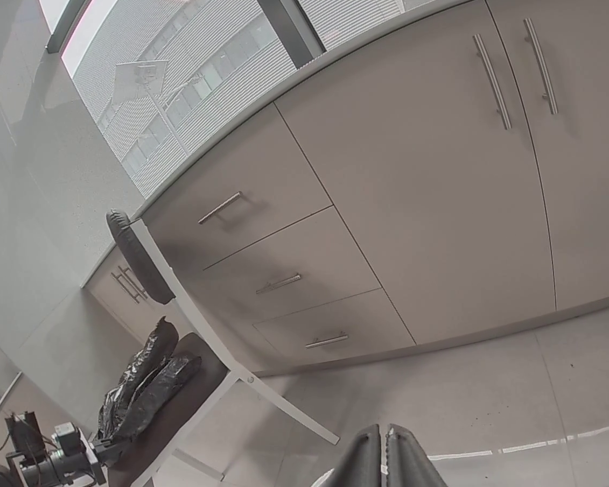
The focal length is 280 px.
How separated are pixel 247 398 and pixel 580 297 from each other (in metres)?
1.242

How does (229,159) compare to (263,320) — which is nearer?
(229,159)

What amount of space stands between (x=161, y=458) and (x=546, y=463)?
78.7cm

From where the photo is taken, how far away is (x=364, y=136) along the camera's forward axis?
0.459m

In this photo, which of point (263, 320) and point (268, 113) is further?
point (263, 320)

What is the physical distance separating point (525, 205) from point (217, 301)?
2.750 feet

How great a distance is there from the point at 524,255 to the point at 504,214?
0.355 feet

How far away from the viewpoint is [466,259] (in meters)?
0.501

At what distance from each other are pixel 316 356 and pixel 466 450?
52.0 centimetres

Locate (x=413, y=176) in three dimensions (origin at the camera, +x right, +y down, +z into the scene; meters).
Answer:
(0.185, -0.122, 0.462)

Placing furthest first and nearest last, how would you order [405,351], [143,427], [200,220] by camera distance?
[405,351] > [200,220] > [143,427]

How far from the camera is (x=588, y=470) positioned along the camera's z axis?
237mm

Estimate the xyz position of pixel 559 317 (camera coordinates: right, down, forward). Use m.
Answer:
(0.679, 0.187, 0.529)

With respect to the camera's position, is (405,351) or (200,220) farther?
(405,351)

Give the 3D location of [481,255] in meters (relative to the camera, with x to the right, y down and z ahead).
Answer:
(0.351, 0.017, 0.484)

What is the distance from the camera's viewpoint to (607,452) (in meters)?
0.232

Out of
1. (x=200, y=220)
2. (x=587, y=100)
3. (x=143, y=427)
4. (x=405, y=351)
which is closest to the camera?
(x=587, y=100)

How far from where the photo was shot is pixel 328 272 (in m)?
0.645

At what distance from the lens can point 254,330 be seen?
0.873 meters

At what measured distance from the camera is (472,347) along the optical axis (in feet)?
2.191

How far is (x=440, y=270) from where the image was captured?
1.762 ft

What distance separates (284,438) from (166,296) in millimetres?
651

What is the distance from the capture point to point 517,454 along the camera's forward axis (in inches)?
14.41
